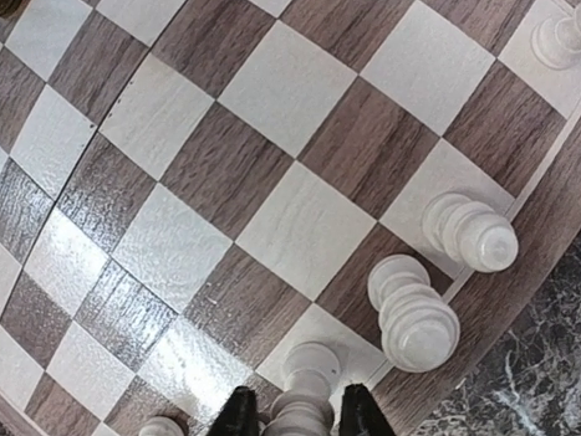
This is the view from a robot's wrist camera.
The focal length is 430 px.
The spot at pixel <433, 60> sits 11.3cm from the camera.
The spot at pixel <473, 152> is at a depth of 11.5cm.
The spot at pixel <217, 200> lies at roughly 12.6cm from the camera.
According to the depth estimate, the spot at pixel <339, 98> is 11.8cm from the camera.
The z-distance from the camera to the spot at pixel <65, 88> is 12.7cm.
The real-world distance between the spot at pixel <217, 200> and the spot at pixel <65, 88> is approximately 6.7cm.
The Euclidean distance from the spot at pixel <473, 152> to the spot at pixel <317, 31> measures 5.8cm.
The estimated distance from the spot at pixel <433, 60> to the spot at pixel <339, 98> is 3.0cm.
